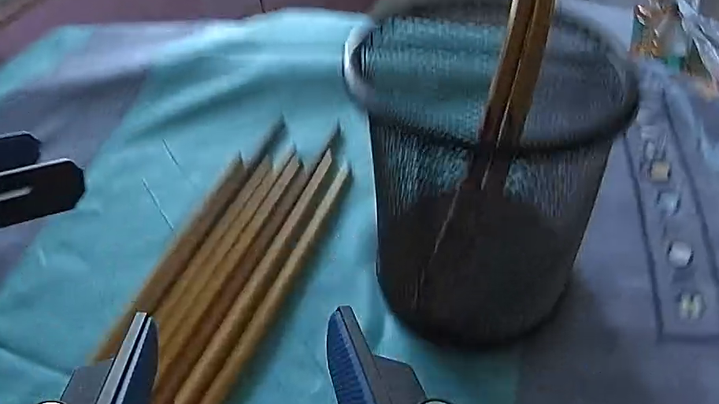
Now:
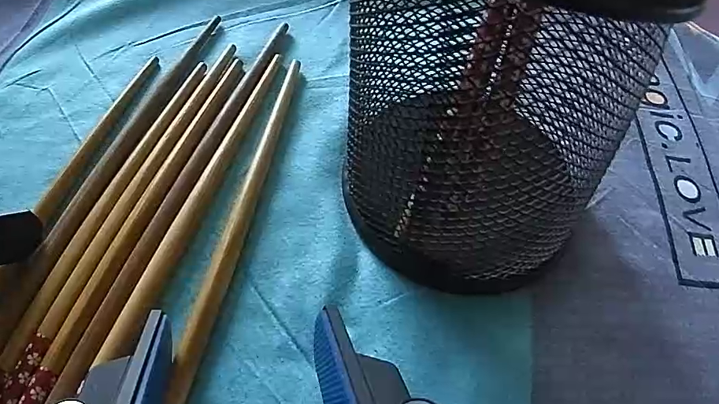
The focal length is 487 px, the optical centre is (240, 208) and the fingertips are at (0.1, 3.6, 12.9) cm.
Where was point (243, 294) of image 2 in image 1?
[292, 348]
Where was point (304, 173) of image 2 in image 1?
[347, 255]
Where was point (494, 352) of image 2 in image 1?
[485, 397]
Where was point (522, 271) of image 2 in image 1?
[515, 330]
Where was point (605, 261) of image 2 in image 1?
[591, 323]
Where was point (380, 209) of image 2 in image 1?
[401, 282]
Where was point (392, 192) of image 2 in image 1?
[405, 273]
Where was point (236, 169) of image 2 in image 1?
[291, 248]
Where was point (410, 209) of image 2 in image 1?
[424, 280]
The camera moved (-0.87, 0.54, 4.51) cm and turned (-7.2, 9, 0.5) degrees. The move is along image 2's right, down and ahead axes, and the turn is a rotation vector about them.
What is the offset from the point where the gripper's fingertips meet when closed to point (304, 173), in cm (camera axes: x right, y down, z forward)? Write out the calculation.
Match in image 1: (347, 255)
Lens distortion: small
With the camera's turn undone = (347, 255) rotated by (7.2, -9, -0.5) degrees = (269, 193)
Parallax in x = 269 - 304 = -35 px
Pixels from centre = 269 - 240 = 29 px
Depth = (focal length * move right - pixels from centre * move ahead) / parallax = (487 * (-0.87) - 29 * 4.51) / (-35) = (-423.69 - 130.79) / (-35) = -554.48 / (-35) = 15.8 cm
Right of the camera = (x - centre x) * depth / focal length = (304 - 240) * 15.8 / 487 = 2.1 cm
Down from the camera = (y - centre y) * depth / focal length = (173 - 208) * 15.8 / 487 = -1.1 cm
From the fingertips = (right, down, depth) - fingertips = (2.1, -1.1, 15.8) - (0.1, 3.6, 12.9) = (2.0, -4.7, 2.9) cm
Is that point where the fingertips would close? no
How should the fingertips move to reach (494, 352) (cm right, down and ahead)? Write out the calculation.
Match in image 1: (485, 397)
Lens distortion: large, but it mostly cancels out here
With the camera's turn undone = (485, 397) rotated by (7.2, -9, -0.5) degrees = (390, 319)
Parallax in x = 390 - 494 = -104 px
Pixels from centre = 390 - 240 = 150 px
Depth = (focal length * move right - pixels from centre * move ahead) / parallax = (487 * (-0.87) - 150 * 4.51) / (-104) = (-423.69 - 676.5) / (-104) = -1100.19 / (-104) = 10.6 cm
Right of the camera: about 6.3 cm
Down from the camera: about 3.6 cm
From the fingertips = (right, down, depth) - fingertips = (6.3, 3.6, 10.6) - (0.1, 3.6, 12.9) = (6.2, 0.0, -2.3) cm
Is that point where the fingertips would close? no
